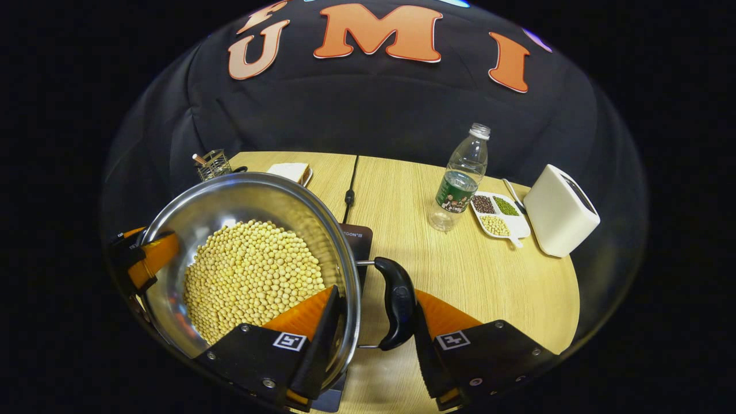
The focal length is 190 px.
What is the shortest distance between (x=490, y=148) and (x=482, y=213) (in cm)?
33.2

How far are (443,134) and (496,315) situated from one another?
57.1 cm

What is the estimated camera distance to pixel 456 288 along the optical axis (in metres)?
0.251

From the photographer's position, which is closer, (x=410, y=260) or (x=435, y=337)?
(x=435, y=337)

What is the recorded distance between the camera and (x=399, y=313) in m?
0.107

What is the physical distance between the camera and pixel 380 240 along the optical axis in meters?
0.325

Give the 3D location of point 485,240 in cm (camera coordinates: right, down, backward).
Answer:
(24.3, 6.8, -32.8)

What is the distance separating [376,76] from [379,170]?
318 millimetres

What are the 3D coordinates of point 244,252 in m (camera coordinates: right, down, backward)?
(-0.168, 0.062, -0.201)

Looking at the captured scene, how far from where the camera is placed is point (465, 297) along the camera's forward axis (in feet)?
0.775

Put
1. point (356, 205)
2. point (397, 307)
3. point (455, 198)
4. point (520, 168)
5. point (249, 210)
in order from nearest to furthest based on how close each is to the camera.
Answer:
point (397, 307) → point (249, 210) → point (455, 198) → point (356, 205) → point (520, 168)

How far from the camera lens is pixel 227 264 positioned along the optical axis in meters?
0.183

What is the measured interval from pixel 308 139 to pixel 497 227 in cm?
63.1

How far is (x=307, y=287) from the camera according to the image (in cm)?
17.8

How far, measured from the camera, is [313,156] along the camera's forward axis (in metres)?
0.569

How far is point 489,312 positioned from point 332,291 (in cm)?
26.1

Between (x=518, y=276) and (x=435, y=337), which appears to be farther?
(x=518, y=276)

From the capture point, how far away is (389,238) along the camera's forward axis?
1.079 ft

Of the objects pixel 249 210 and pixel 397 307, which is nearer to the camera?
pixel 397 307

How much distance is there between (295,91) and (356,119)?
23.1 cm

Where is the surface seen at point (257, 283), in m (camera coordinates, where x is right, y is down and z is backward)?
(-0.135, 0.098, -0.176)

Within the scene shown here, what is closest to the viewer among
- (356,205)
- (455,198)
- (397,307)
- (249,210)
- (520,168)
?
(397,307)

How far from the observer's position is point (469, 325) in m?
0.074
